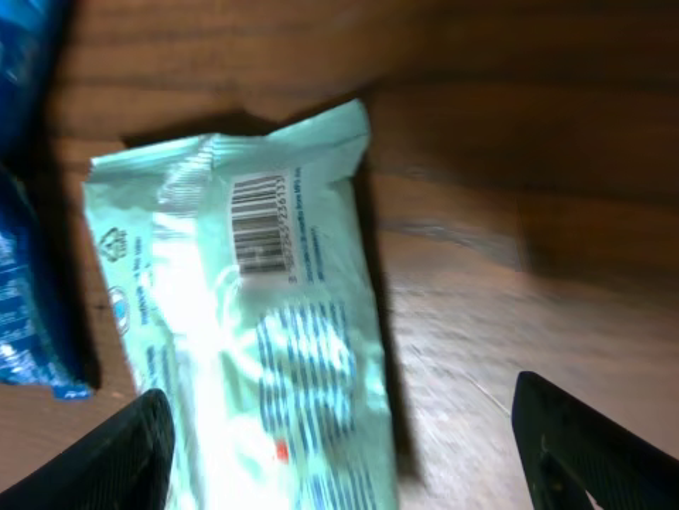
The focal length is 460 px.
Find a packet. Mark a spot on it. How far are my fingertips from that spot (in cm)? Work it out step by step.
Where the fingertips would meet: pixel (328, 422), depth ≈ 9.5 cm
Packet: pixel (248, 326), depth ≈ 11.1 cm
Forward = object depth - fingertip depth = 11.1 - 9.5 = 1.6 cm
Right of the fingertips ≈ -1.9 cm
Down from the fingertips ≈ -1.7 cm
Straight-line distance = √(forward² + right² + down²) = √(1.6² + (-1.9)² + (-1.7)²) = 3.0 cm
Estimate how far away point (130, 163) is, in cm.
12.6
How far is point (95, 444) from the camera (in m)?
0.070
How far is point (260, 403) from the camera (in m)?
0.113
